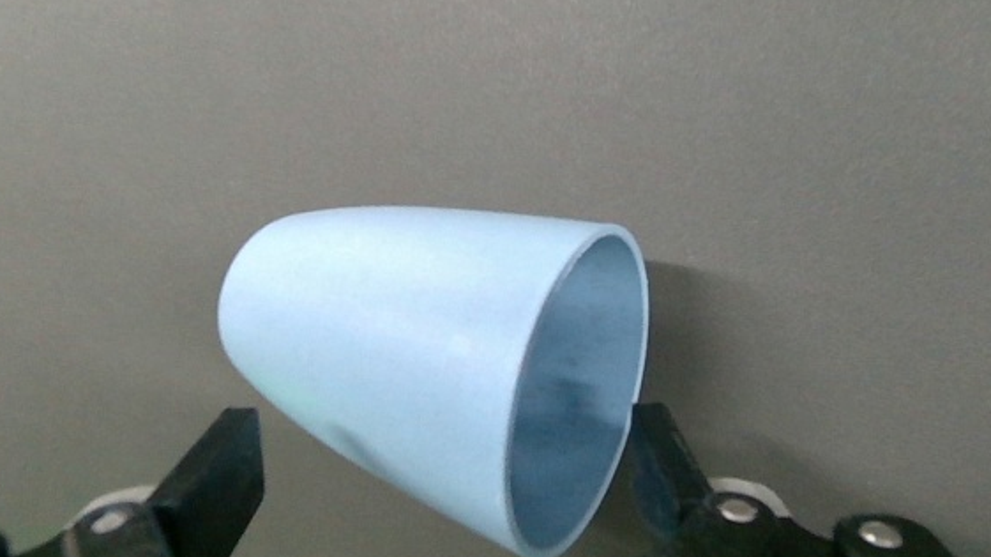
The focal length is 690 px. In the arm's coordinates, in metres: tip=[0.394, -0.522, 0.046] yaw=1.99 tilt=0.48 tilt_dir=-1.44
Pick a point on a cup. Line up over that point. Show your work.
Cup: at (400, 347)
Going straight down, the gripper lands at: (448, 454)
Offset right in the picture ≈ 0.000 m
Offset up in the picture ≈ 0.029 m
Picture right, in the arm's axes = (cos(yaw), sin(yaw)) = (cos(1.99), sin(1.99)) = (-0.407, 0.913)
Picture up, in the arm's axes = (-sin(yaw), cos(yaw)) = (-0.913, -0.407)
Move = offset right × picture right + offset up × picture up = 0.000 × (-0.407, 0.913) + 0.029 × (-0.913, -0.407) = (-0.026, -0.012) m
New position = tip + move = (0.394, -0.522) + (-0.026, -0.012) = (0.368, -0.534) m
Distance to move = √((-0.026)² + (-0.012)²) = 0.029 m
Lined up before moving (within 0.02 m)? 0.029 ≥ 0.02, so no
